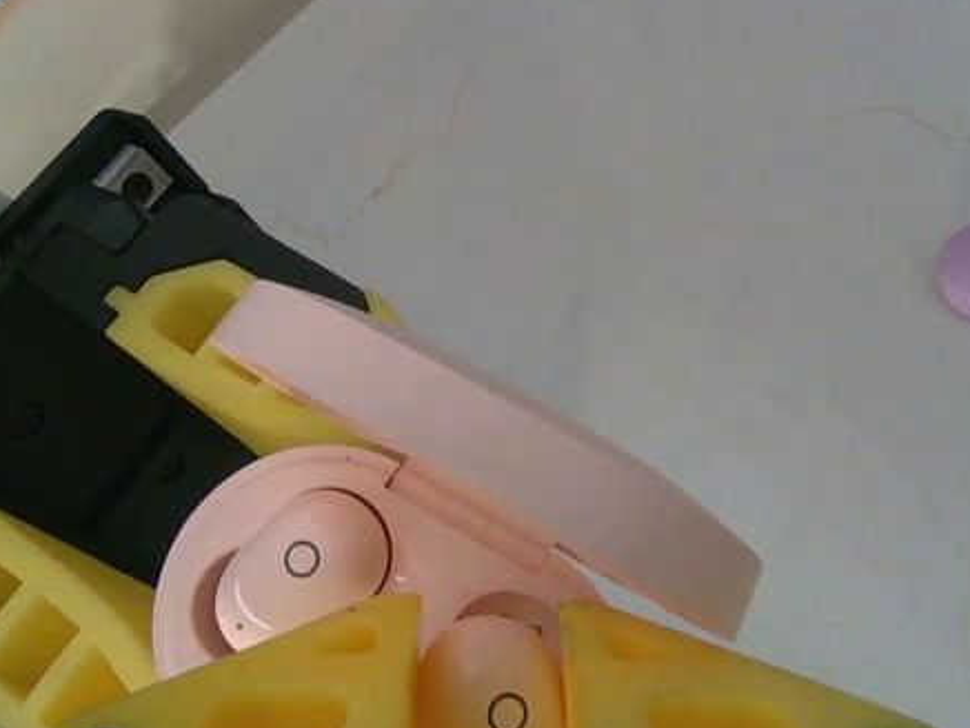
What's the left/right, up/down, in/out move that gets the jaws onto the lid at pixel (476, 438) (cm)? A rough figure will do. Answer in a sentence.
The move that takes the tool tip to the lid at pixel (476, 438), in its own frame, is 0 cm left, 3 cm up and 0 cm back.

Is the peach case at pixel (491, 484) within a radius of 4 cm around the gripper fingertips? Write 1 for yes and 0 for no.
1

